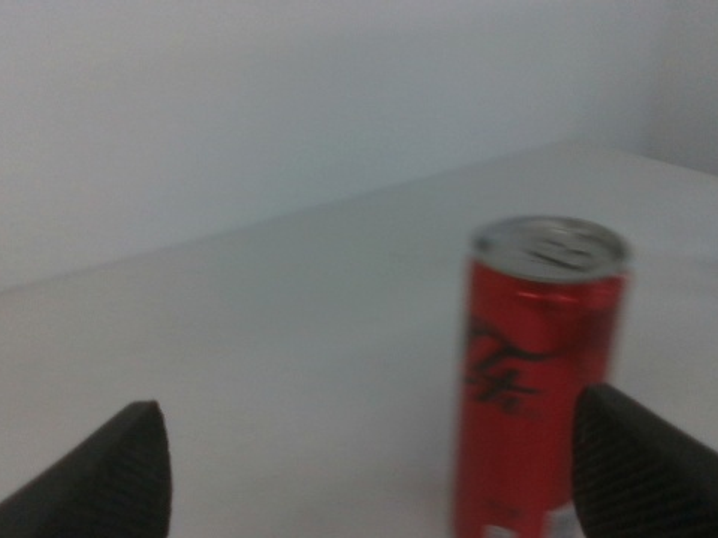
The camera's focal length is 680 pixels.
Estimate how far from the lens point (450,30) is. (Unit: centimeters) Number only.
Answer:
70.6
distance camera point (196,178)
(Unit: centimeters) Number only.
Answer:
61.2
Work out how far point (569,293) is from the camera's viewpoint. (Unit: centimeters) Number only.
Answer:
21.7
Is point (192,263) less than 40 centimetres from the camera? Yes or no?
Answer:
no
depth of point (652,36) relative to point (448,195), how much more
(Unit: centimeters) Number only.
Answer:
14.9
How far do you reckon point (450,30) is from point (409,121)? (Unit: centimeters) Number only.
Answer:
10.1
